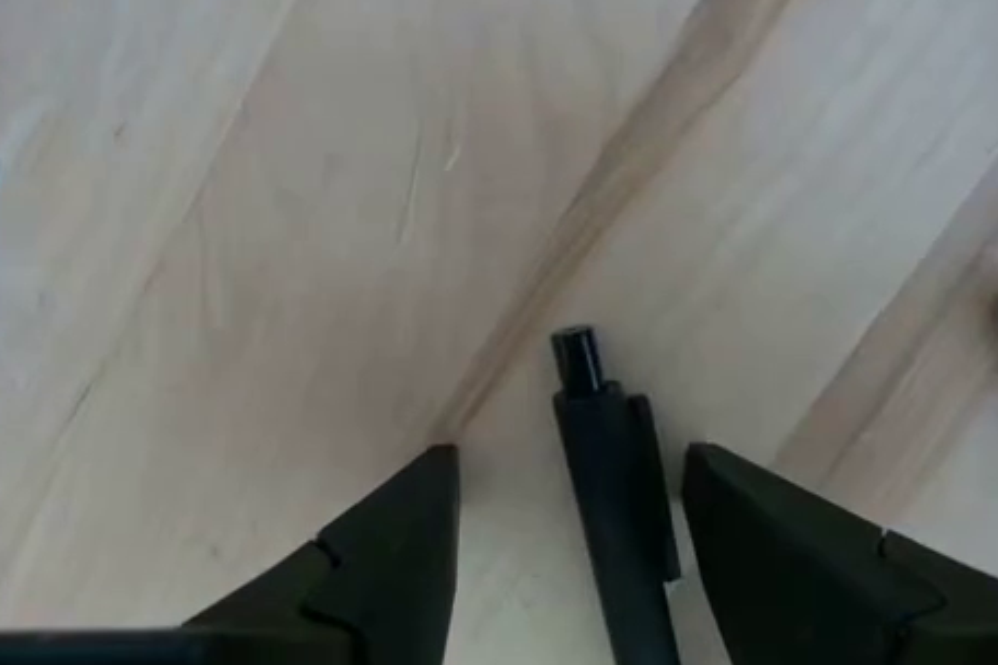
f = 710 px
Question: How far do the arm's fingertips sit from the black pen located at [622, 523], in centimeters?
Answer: I estimate 1.9 cm.

